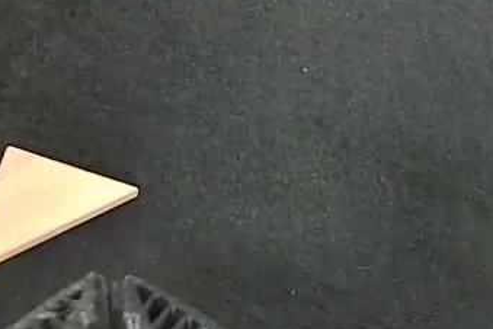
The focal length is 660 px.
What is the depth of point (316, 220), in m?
0.185
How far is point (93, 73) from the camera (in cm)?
18.5
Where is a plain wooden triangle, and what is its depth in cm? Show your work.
Location: (41, 205)
Opposite edges: (6, 147), (50, 238)
Size in pixels = sqrt((50 - 6)**2 + (238 - 147)**2) = 101 px
Real size ~ 2.6 cm
Distance from the camera = focal length * real size / size in pixels = 660 * 2.6 / 101 = 17.0 cm
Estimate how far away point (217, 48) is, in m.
0.194
